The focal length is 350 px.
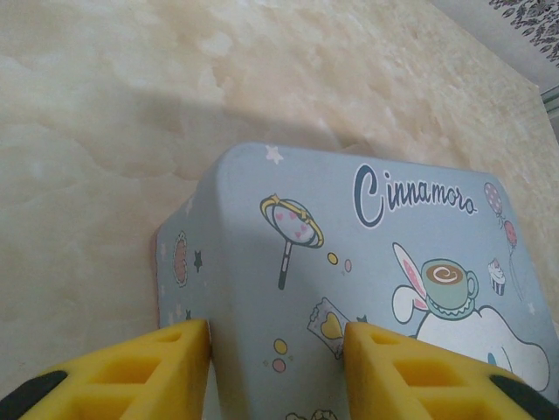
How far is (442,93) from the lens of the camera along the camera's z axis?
1.189ft

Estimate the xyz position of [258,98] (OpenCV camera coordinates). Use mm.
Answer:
(-10, -70, 210)

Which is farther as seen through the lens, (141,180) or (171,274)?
(141,180)

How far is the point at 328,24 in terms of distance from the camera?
0.917 ft

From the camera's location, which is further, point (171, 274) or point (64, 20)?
point (64, 20)

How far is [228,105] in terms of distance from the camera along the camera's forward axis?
0.195m

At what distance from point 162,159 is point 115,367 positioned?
11.0 cm

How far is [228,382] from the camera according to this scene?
8.7cm

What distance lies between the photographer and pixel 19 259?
0.396ft

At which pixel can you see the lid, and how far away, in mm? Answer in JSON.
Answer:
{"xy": [349, 245], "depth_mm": 108}

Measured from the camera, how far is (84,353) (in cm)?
12.3

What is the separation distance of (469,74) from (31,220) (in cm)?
48.1

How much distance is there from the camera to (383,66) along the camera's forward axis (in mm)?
308

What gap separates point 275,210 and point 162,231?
0.204 feet

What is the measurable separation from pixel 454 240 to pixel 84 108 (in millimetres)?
168

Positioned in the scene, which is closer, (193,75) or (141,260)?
(141,260)

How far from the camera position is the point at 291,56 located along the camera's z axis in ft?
0.788

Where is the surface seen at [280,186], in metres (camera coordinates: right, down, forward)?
(0.002, -0.008, 0.100)
